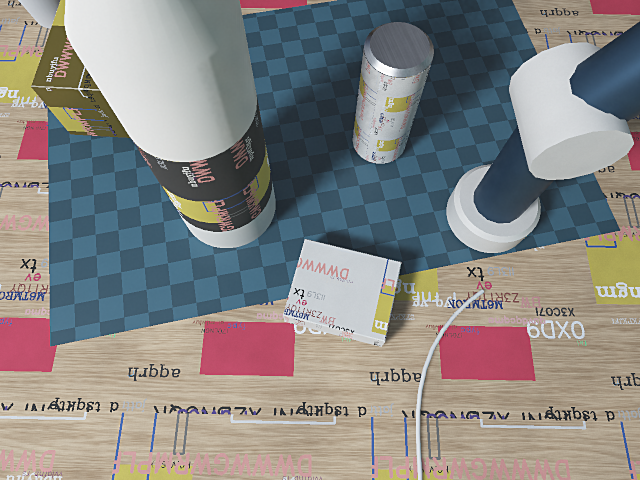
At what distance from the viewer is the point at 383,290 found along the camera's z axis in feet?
1.33

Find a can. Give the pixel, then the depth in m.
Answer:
(390, 89), 0.372 m

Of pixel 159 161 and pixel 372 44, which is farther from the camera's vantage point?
pixel 372 44

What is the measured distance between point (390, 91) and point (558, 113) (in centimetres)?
13.0

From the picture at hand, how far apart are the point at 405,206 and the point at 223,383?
0.23 metres

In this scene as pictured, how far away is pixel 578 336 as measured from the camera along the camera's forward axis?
0.42 metres

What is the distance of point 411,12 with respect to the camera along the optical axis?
552mm

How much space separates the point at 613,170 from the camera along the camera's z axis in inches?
18.89

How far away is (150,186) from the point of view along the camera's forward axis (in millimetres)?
469

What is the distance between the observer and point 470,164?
48.0 centimetres

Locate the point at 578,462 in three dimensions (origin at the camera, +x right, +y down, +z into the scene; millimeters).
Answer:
(205, 176, 384)

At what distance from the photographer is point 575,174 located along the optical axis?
1.052 ft

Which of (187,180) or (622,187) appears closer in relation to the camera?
(187,180)

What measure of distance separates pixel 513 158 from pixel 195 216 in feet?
0.80

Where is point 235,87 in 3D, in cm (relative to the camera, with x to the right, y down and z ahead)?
(-4.7, -8.5, 27.0)

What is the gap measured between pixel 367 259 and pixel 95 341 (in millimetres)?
244

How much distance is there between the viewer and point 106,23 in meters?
0.21

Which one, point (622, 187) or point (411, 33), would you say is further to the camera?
point (622, 187)
